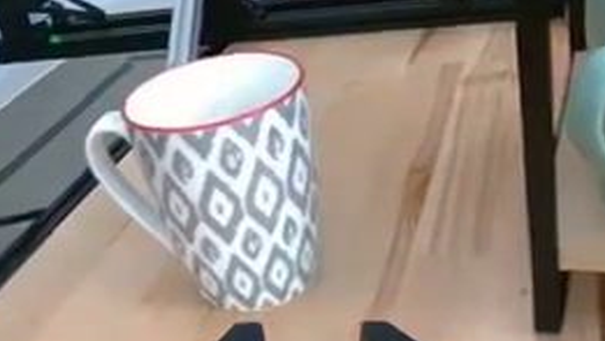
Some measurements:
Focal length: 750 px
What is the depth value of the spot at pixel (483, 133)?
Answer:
0.490 meters
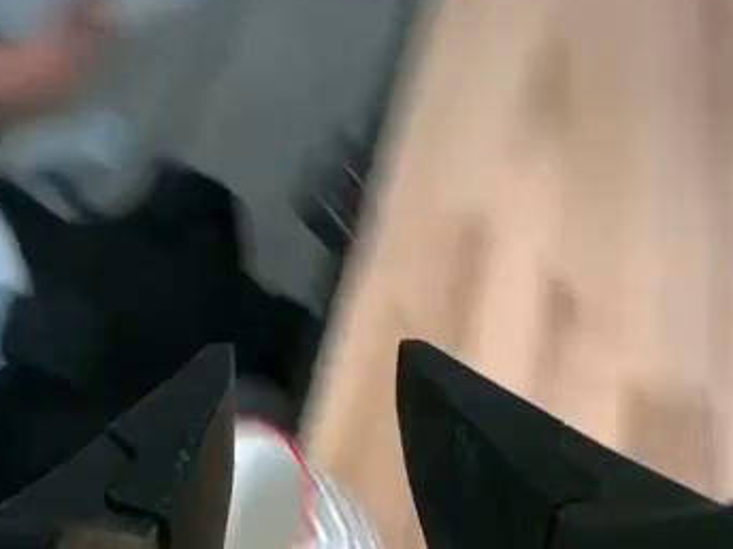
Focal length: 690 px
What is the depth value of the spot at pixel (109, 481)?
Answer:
0.061 meters
